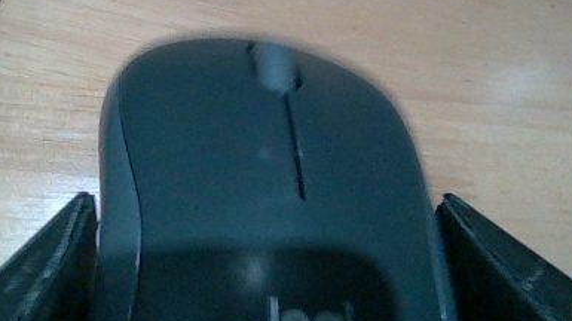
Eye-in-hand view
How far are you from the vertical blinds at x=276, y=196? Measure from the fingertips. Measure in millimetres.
not in this picture
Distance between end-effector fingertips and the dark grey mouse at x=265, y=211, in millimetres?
16
